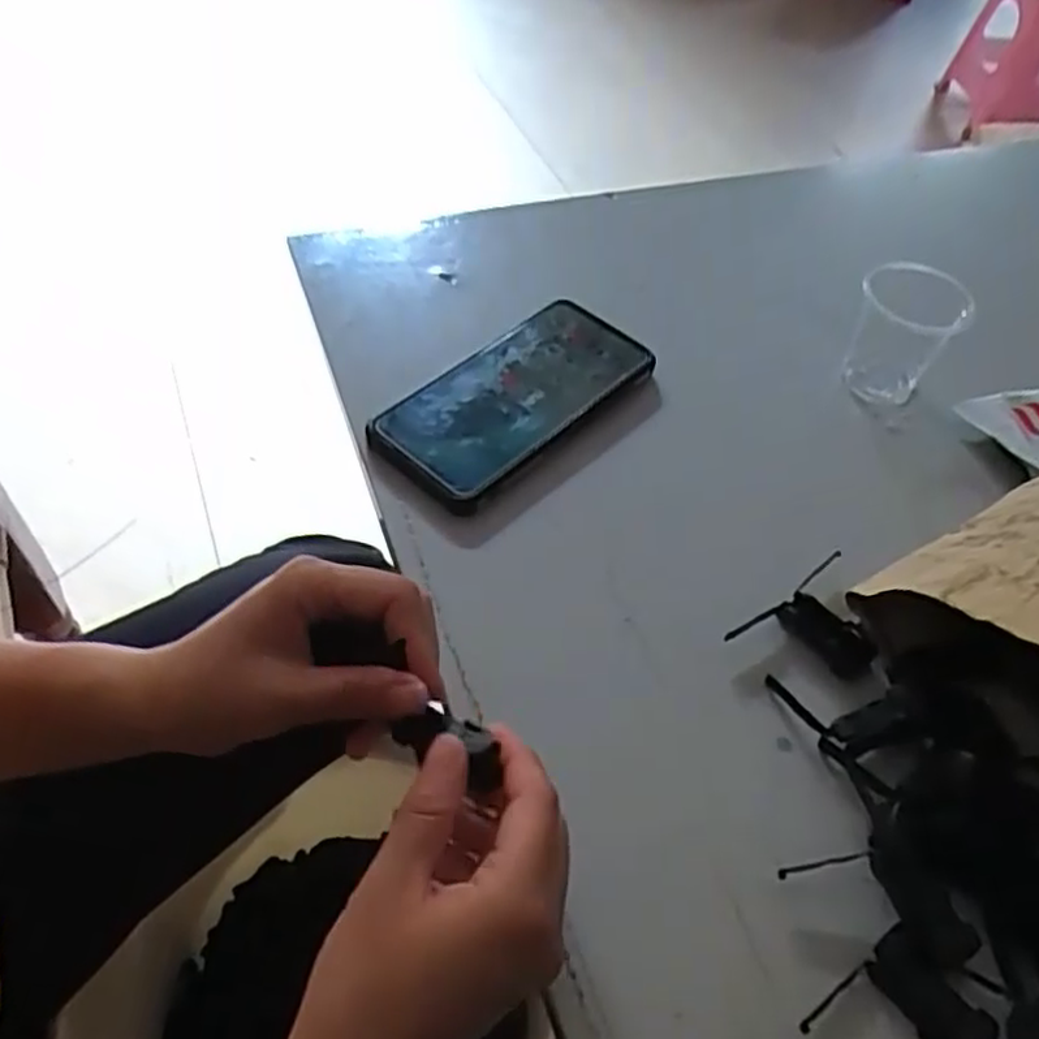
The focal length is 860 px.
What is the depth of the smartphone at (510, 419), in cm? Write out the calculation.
Edge pixels: (408, 475), (607, 322)
True size across the view ~ 14.0 cm
Apparent size = sqrt((607 - 408)**2 + (475 - 322)**2) = 251 px
Distance from the camera = focal length * true size / apparent size = 860 * 14.0 / 251 = 48.0 cm
